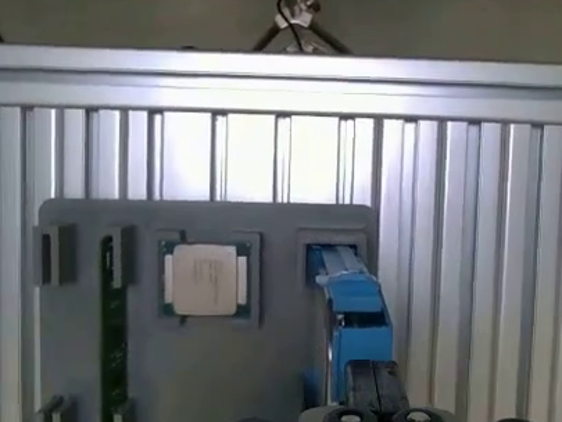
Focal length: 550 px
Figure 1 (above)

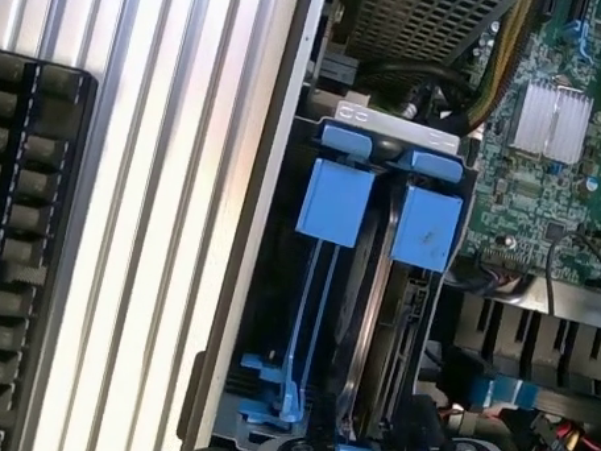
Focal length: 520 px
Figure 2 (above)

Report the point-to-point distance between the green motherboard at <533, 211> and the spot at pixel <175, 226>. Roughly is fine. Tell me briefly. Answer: 23 centimetres
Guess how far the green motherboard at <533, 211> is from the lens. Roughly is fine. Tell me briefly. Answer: Looks like 32 centimetres.
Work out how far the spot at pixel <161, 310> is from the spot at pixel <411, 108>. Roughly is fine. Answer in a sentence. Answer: The distance is about 20 centimetres.
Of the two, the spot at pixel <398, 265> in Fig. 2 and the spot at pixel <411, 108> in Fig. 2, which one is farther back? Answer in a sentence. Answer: The spot at pixel <411, 108> in Fig. 2 lies farther out.
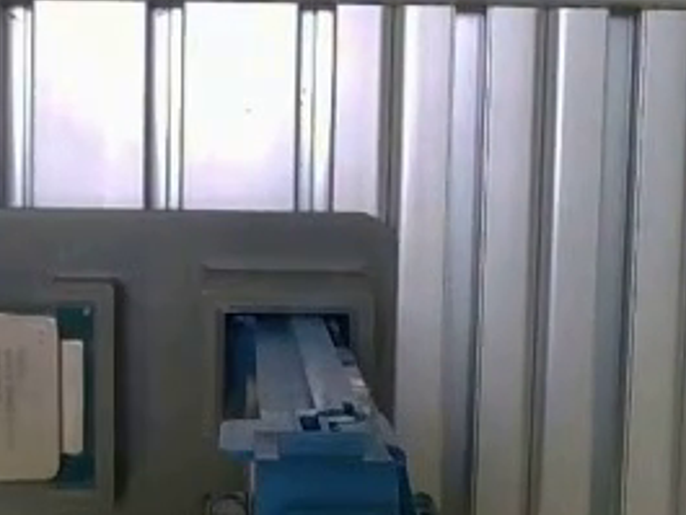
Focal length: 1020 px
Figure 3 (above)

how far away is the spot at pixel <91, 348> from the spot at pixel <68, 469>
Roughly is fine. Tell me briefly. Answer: Around 3 centimetres.
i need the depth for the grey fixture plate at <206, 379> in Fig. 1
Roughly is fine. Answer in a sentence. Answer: It's 35 centimetres away.
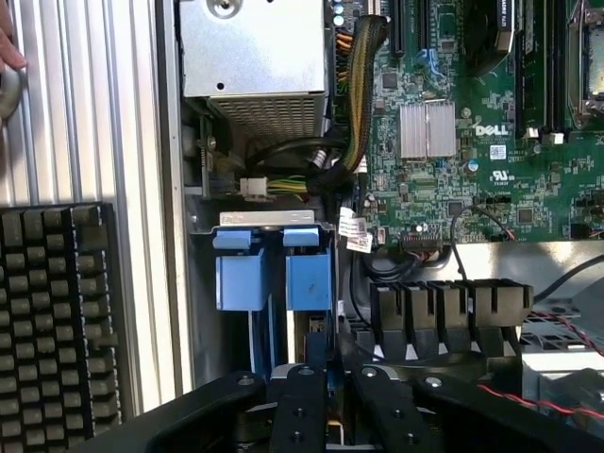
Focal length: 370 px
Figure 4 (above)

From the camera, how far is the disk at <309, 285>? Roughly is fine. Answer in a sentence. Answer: The depth is 18 centimetres.
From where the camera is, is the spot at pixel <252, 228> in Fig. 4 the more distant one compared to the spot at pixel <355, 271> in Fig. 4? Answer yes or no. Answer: No.
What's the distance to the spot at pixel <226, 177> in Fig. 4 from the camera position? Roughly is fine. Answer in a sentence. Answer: It's about 19 centimetres away.
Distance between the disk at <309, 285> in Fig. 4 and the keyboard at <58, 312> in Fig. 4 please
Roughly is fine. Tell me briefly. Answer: Estimated: 25 centimetres.
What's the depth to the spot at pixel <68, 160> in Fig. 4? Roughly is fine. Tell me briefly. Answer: Roughly 34 centimetres.
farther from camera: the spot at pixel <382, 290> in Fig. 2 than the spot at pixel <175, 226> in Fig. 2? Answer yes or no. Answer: No.
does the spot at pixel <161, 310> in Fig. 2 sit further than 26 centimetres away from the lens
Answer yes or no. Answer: Yes.
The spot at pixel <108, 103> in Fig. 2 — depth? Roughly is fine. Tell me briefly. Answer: Maybe 33 centimetres.
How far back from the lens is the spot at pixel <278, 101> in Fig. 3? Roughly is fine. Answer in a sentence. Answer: I'd say 26 centimetres.
